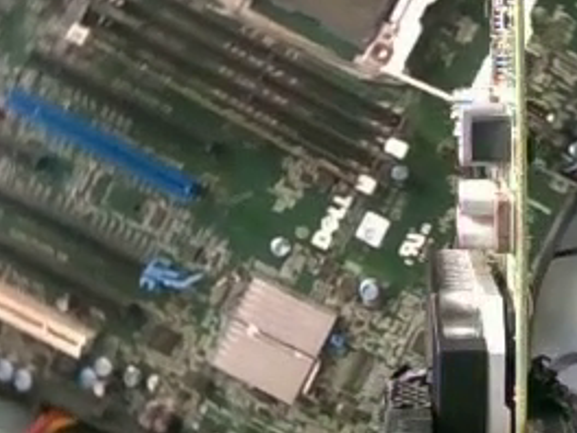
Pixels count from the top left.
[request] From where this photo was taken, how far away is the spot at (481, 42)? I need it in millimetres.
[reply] 372
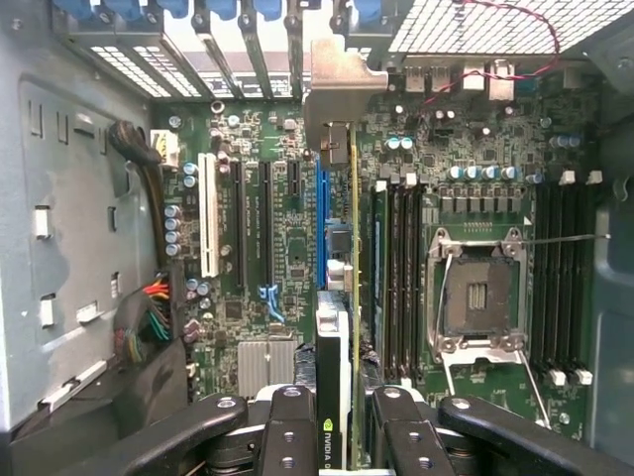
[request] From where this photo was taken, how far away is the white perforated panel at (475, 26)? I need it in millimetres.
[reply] 206
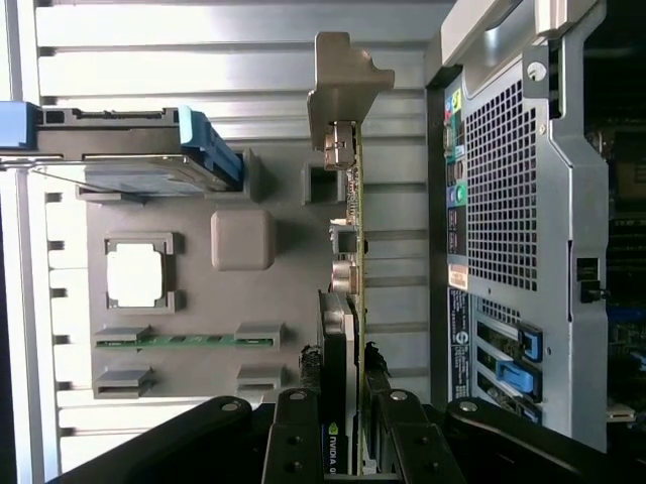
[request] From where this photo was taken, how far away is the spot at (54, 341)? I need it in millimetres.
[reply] 333
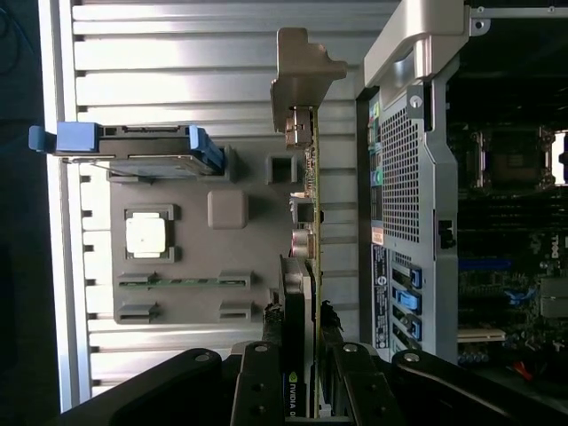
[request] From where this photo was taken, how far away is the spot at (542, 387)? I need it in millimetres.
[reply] 343
